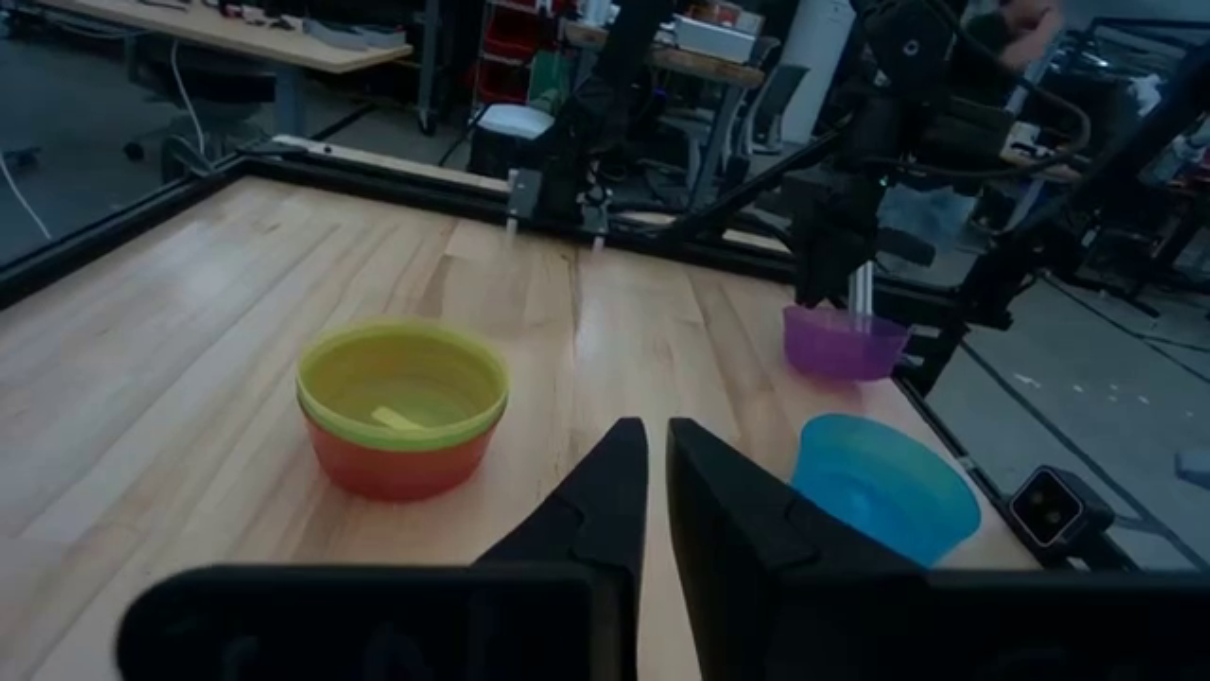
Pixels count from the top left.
> To bring the purple bowl at (842, 347) to the middle of the view, should the image content be dragged right or left?
Left.
> Is a small leftward camera yaw a good way to centre the yellow bowl at (401, 381)?
Yes.
